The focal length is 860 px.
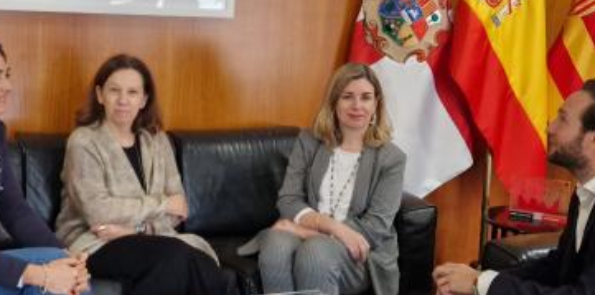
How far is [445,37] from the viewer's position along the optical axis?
3686 mm

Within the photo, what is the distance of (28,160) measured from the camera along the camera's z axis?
2839 mm

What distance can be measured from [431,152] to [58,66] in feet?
5.29

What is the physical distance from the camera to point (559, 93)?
3.81 metres

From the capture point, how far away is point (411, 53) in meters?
3.64

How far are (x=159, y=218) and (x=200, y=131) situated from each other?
1.82ft

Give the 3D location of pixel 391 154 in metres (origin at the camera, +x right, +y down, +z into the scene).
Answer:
(0.32, 0.02, 3.04)

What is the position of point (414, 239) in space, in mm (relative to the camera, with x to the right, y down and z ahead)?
(411, 325, 3123)

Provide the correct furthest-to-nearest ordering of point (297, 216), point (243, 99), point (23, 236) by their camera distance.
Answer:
point (243, 99), point (297, 216), point (23, 236)

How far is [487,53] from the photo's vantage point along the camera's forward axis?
143 inches

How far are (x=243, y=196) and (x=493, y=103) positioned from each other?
45.8 inches

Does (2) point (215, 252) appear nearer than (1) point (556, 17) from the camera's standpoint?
Yes

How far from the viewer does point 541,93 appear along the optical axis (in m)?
3.73

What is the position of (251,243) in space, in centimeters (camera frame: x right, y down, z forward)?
(-16, 33, 299)

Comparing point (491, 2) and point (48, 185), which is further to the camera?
point (491, 2)

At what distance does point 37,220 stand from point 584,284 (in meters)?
1.53

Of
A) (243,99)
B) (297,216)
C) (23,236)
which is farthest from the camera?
(243,99)

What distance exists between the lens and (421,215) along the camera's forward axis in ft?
10.3

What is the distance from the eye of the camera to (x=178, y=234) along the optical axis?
9.61 ft

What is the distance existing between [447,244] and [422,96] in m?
0.85

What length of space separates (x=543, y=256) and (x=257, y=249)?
0.92 m

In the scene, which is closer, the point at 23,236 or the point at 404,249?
the point at 23,236

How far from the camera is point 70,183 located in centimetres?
275
